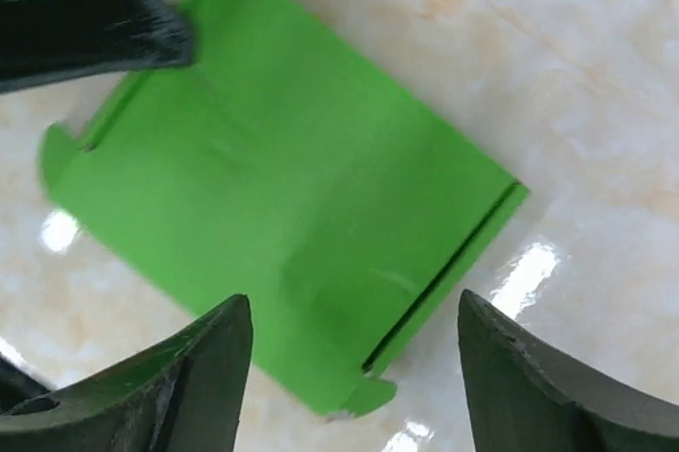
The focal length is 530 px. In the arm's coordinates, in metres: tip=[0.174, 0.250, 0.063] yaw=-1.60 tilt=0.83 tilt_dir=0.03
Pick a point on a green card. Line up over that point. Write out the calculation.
Green card: pixel (274, 170)
Going straight down, the gripper lands at: (362, 287)
Gap right in the picture ≈ -0.030 m
Gap up in the picture ≈ 0.039 m
Picture right, in the arm's axes = (cos(yaw), sin(yaw)) = (cos(-1.60), sin(-1.60)) = (-0.029, -1.000)
Picture up, in the arm's axes = (-sin(yaw), cos(yaw)) = (1.000, -0.029)
Move = gap right · picture right + gap up · picture up = -0.030 · (-0.029, -1.000) + 0.039 · (1.000, -0.029) = (0.040, 0.029) m
Target = tip + move = (0.174, 0.250) + (0.040, 0.029) = (0.214, 0.279) m
Length of the move = √(0.040² + 0.029²) = 0.049 m
Lined up before the move (within 0.02 m)? 0.049 ≥ 0.02, so no
